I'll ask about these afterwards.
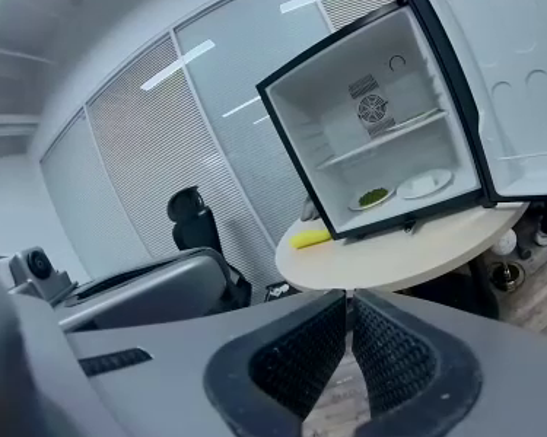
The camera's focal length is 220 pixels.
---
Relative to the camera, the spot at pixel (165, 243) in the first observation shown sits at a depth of 2.00 m.
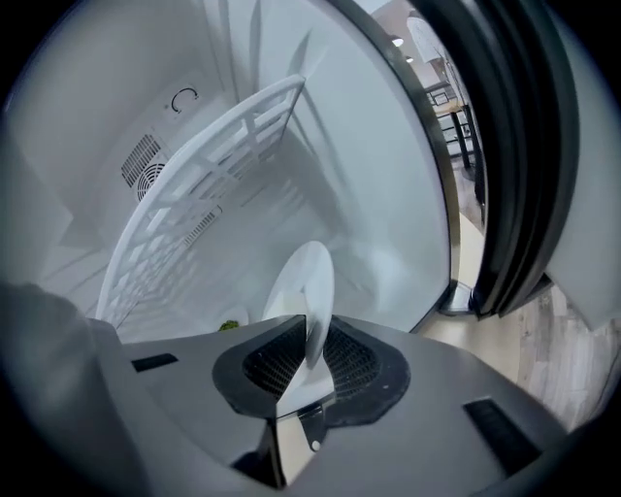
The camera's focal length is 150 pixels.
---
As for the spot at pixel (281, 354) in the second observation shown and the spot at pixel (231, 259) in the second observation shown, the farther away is the spot at pixel (231, 259) in the second observation shown.
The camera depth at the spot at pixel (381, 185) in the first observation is 0.63 m.
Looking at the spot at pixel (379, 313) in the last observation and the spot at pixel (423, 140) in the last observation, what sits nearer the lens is the spot at pixel (423, 140) in the last observation.
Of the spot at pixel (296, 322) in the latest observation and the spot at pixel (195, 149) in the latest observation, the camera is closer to the spot at pixel (195, 149) in the latest observation.
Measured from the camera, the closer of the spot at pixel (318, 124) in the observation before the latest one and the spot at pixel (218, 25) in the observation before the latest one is the spot at pixel (318, 124) in the observation before the latest one.
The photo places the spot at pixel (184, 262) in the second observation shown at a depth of 0.20 m.
